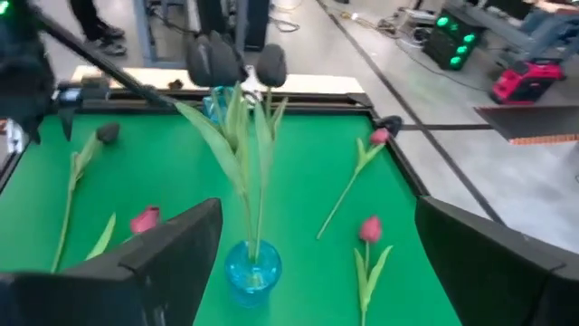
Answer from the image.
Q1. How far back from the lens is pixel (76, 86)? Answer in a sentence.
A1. I'd estimate 0.42 m.

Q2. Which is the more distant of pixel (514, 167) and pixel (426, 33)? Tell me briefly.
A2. Farther: pixel (426, 33)

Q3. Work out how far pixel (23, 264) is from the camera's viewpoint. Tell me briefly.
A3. 0.39 m.

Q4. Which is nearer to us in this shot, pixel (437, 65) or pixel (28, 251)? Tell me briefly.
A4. Should be pixel (28, 251).

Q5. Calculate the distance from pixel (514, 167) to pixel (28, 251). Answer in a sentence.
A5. My estimate is 2.66 m.

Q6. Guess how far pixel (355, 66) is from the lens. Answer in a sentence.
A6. It's roughly 2.83 m from the lens.

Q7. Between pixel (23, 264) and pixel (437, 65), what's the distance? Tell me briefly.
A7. Just about 3.64 m.

